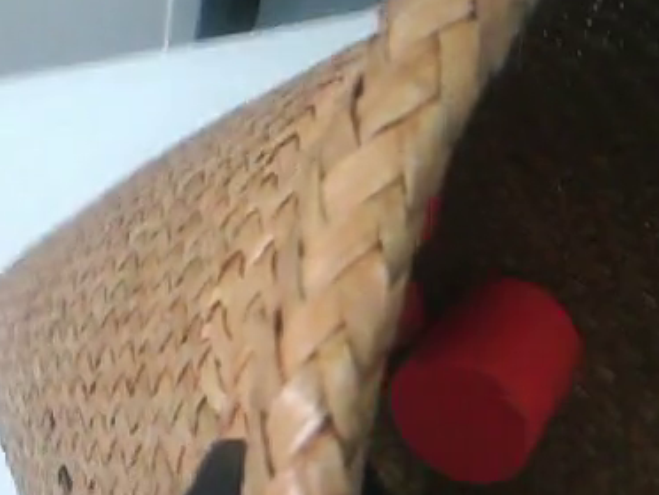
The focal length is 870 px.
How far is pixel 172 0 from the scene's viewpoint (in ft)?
3.098

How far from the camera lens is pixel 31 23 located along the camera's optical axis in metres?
0.849

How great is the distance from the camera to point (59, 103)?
0.644 metres

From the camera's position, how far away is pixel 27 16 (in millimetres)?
842

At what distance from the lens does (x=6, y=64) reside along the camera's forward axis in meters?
0.858

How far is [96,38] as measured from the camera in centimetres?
90.7

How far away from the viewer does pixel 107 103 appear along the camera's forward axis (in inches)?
26.04

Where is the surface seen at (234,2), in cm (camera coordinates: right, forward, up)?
(-10.6, 97.2, 27.0)

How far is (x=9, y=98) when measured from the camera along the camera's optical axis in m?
0.631

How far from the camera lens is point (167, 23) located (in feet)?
3.149
